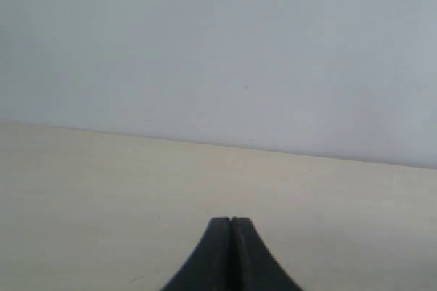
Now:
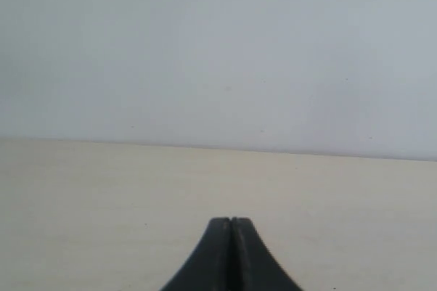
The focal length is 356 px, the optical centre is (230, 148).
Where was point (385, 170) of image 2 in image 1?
[400, 177]
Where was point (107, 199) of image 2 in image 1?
[121, 192]
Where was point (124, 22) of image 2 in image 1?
[146, 17]
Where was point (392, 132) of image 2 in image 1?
[408, 139]
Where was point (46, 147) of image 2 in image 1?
[63, 137]
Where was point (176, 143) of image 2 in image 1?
[190, 139]
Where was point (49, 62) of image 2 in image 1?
[71, 53]
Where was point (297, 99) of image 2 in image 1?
[313, 101]
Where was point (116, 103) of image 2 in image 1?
[133, 97]
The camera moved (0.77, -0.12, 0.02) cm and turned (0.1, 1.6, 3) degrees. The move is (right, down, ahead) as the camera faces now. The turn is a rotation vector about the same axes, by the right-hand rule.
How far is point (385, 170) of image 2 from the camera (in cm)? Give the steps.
Same point in image 1: (400, 177)
Lens distortion: small
With the camera's turn undone = (400, 177) rotated by (-0.1, -1.6, -3) degrees = (389, 169)
Disparity in x = 389 - 385 = 4 px, too small to triangulate
Depth by eye ~ 73.7 cm
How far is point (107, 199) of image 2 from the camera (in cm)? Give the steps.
Same point in image 1: (121, 192)
Lens distortion: small
With the camera's turn undone = (121, 192) rotated by (-0.1, -1.6, -3) degrees = (113, 199)
Disparity in x = 113 - 107 = 6 px, too small to triangulate
Depth by eye ~ 50.5 cm
